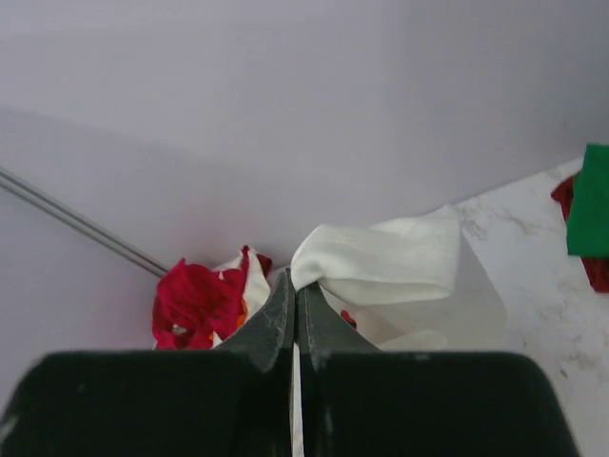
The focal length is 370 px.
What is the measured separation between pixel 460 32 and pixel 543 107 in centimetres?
18.8

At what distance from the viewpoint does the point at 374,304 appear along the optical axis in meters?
0.137

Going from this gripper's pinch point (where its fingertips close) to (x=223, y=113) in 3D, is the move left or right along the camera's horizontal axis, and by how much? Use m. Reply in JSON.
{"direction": "left", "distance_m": 0.134}

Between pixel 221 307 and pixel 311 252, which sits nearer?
pixel 311 252

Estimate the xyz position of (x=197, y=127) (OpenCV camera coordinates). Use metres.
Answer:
(-0.188, -0.183, 0.664)

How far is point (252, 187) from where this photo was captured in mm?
766

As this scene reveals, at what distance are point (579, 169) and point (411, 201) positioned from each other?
0.918 ft

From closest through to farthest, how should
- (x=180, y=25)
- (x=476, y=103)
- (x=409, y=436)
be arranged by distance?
1. (x=409, y=436)
2. (x=180, y=25)
3. (x=476, y=103)

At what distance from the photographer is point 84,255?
0.915 m

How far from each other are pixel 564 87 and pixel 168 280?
867mm

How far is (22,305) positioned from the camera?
78.1 cm

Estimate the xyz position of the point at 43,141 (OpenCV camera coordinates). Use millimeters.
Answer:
(-515, -175, 730)

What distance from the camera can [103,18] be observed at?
0.530 m

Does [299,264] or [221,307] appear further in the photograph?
[221,307]

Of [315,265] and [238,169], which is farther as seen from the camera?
[238,169]

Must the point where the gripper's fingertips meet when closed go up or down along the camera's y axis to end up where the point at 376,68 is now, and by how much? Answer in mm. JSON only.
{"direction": "up", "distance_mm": 258}

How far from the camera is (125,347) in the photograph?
917mm

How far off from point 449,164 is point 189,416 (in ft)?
2.311

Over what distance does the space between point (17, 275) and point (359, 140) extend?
2.520 ft

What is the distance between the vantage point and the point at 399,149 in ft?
2.145

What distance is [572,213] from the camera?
51.2 cm

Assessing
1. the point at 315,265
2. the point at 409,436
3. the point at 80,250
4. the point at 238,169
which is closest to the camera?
the point at 409,436

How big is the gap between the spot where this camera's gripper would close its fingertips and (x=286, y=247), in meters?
0.766

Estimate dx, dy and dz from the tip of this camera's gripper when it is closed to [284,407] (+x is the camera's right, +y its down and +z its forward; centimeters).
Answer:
(-0.1, 0.6, -9.4)

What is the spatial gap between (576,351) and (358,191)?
431mm

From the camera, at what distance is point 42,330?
79.4 centimetres

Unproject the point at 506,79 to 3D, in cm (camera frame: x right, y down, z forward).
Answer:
(29.7, -21.8, 53.6)
